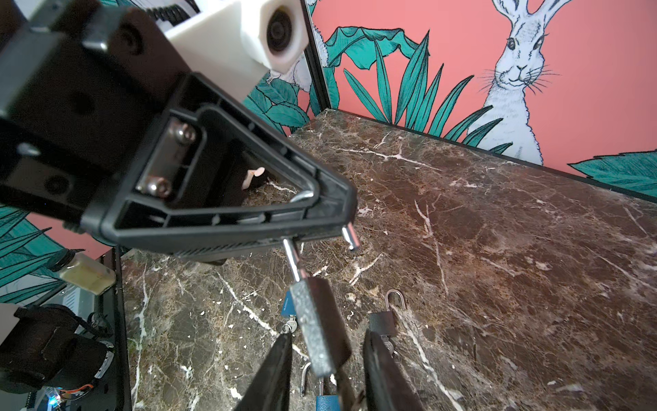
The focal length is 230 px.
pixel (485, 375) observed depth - 25.3 cm.
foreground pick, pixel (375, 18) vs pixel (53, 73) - Pixel (53, 73).
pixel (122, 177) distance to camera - 8.0 cm.
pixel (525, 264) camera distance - 31.0 cm.
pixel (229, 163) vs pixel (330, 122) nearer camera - Pixel (229, 163).
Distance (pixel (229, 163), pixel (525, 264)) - 38.3 cm.
